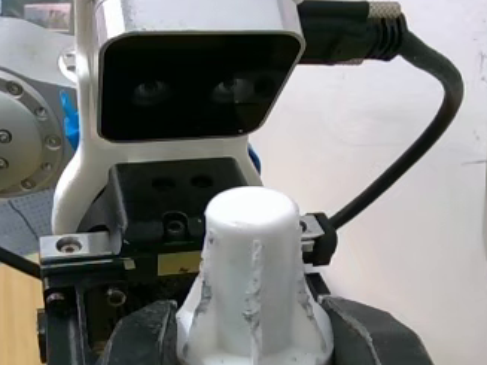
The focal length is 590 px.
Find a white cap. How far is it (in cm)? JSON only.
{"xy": [255, 279], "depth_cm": 8.1}
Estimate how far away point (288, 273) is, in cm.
8.2
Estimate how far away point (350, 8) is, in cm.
14.9
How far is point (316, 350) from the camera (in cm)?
8.7
